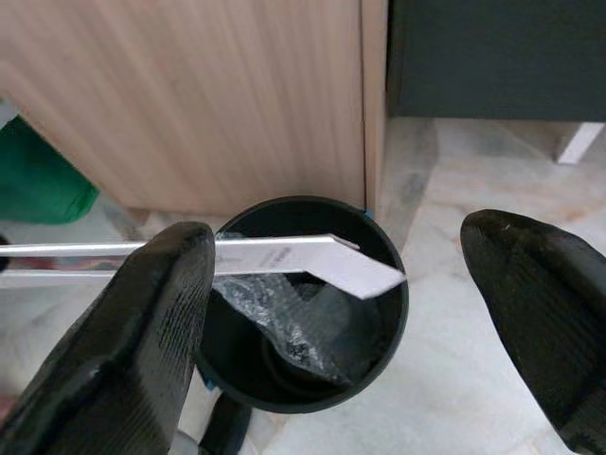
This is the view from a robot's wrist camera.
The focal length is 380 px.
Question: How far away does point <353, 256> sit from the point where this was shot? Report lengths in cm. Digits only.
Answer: 30.3

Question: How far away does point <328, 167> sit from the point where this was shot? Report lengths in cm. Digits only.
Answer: 63.6

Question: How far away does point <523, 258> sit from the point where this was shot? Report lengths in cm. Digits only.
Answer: 7.5

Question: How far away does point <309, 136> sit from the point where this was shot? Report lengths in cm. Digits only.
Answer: 57.4

